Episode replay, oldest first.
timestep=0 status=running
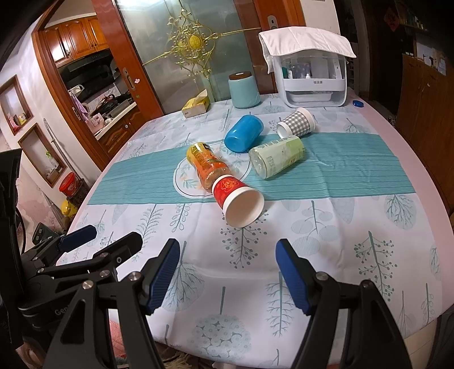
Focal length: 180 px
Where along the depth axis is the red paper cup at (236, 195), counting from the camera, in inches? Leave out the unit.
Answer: 10.0
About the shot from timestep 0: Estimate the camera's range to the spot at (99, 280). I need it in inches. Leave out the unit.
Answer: 2.8
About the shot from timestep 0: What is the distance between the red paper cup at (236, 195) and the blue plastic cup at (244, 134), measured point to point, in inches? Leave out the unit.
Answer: 8.1
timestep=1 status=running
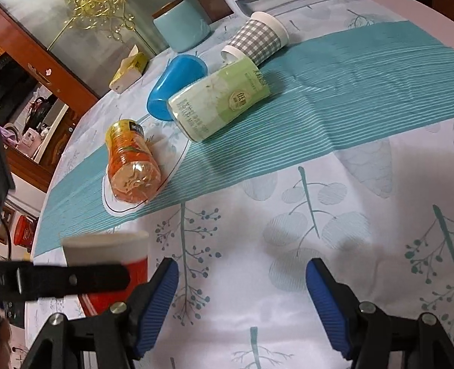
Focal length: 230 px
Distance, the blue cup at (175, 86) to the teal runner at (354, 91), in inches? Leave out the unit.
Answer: 9.3
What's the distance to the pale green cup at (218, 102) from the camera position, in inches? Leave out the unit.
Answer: 8.9
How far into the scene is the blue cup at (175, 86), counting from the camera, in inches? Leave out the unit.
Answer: 12.2
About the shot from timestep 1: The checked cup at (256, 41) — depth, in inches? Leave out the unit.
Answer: 10.7
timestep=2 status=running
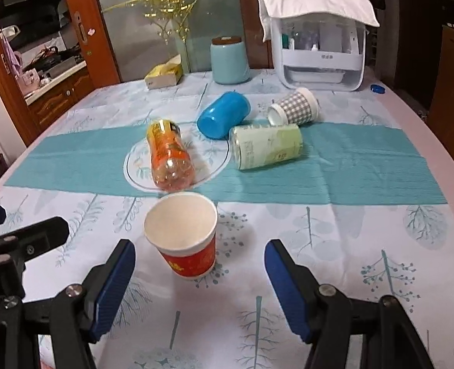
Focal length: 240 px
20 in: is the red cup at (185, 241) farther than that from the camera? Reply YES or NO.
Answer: NO.
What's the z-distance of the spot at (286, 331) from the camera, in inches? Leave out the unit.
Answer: 7.8
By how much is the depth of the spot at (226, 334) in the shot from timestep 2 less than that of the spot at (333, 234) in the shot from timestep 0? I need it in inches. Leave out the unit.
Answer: 1.4
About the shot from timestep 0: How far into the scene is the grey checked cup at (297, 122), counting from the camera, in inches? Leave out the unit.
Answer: 14.6
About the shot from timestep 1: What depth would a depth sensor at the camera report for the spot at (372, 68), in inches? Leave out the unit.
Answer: 8.3
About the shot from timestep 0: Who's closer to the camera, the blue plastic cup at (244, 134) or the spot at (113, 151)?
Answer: blue plastic cup at (244, 134)
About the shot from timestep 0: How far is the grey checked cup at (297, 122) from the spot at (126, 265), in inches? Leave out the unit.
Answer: 19.7
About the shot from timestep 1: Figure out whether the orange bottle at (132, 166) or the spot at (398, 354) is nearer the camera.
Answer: spot at (398, 354)
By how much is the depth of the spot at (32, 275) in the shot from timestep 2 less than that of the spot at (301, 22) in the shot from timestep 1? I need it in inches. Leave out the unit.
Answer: 3.9
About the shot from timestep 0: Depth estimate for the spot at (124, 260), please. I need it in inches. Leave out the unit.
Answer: 4.4
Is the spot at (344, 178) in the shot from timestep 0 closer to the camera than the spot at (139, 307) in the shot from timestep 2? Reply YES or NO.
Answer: NO.
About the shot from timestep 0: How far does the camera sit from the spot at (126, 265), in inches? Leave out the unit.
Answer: 11.6
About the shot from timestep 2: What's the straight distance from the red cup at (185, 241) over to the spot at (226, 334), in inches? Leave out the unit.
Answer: 4.2
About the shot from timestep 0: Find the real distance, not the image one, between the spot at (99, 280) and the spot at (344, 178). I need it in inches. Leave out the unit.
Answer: 15.5
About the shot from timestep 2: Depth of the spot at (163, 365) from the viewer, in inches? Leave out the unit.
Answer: 7.0
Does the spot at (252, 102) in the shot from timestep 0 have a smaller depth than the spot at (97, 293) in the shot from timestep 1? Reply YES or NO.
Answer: NO.
